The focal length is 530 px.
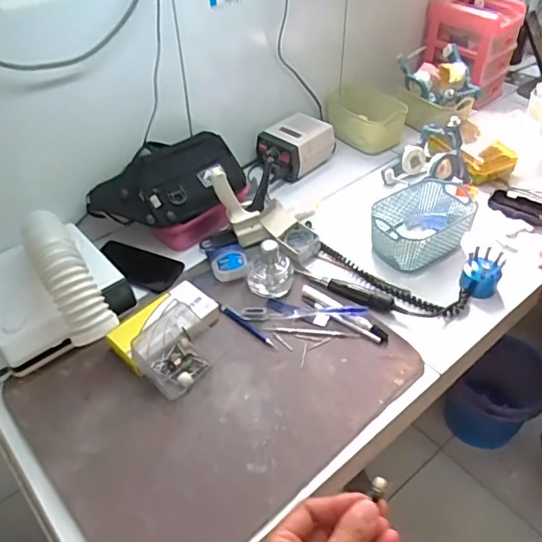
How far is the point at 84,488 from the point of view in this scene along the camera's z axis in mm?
626

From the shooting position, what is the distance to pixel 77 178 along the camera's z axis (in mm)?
899

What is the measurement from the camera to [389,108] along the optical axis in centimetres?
119.6

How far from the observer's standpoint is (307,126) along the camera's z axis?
108.5cm

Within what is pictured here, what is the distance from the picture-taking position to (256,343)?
30.59 inches

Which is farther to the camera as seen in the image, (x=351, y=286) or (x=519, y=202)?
(x=519, y=202)

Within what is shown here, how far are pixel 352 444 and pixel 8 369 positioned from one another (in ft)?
1.582

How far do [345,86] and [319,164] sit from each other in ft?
0.658

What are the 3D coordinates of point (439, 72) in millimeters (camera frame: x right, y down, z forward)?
(369, -436, 1152)

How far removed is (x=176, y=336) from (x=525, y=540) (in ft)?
3.675

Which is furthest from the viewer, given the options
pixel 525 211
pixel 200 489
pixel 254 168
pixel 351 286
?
pixel 254 168

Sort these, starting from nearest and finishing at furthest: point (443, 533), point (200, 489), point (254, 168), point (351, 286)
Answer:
1. point (200, 489)
2. point (351, 286)
3. point (254, 168)
4. point (443, 533)

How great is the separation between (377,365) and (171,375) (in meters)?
0.291

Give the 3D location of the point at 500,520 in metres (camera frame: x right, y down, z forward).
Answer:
(0.593, 0.643, 1.353)

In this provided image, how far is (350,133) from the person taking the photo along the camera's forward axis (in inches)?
45.12

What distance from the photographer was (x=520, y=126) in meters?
1.185

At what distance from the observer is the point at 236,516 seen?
0.599 m

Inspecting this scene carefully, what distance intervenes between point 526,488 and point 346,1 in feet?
4.212

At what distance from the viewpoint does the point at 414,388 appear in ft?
2.376

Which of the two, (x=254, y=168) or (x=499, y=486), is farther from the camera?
(x=499, y=486)

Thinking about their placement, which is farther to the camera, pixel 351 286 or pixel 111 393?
pixel 351 286

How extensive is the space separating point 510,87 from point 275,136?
2.407 feet

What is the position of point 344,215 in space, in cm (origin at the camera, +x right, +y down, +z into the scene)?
(15.2, -11.4, 108.2)
